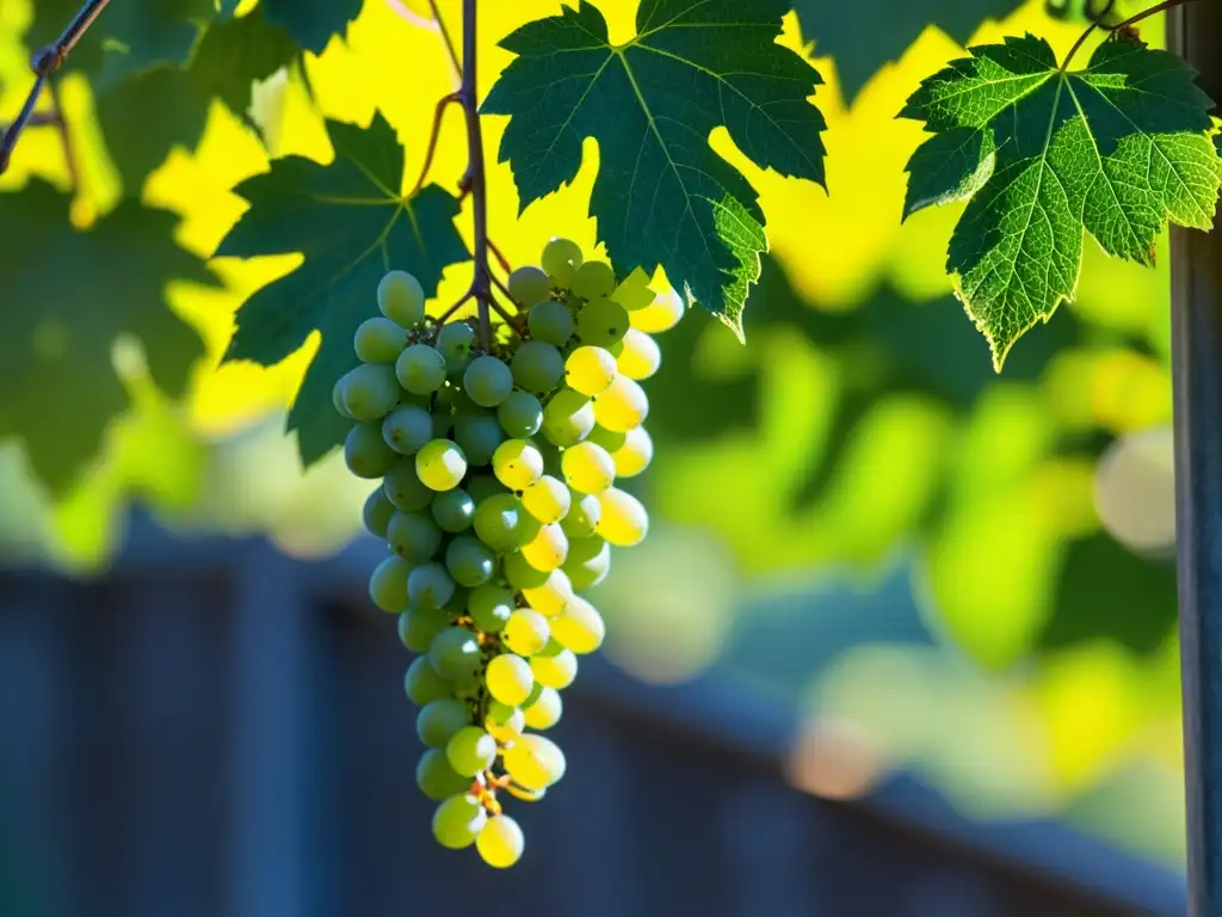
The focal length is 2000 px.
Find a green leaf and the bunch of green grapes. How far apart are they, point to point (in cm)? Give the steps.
Green leaf: at (337, 260), depth ≈ 63.3 cm
Bunch of green grapes: at (501, 514), depth ≈ 55.5 cm
Gap across the image ≈ 9.6 cm
Depth gap = 63.3 − 55.5 = 7.8 cm
Distance = √(gap across the image² + depth gap²) = √(9.6² + 7.8²) = 12.4 cm
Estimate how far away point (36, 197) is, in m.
0.835
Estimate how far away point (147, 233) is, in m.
0.826
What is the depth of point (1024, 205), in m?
0.520
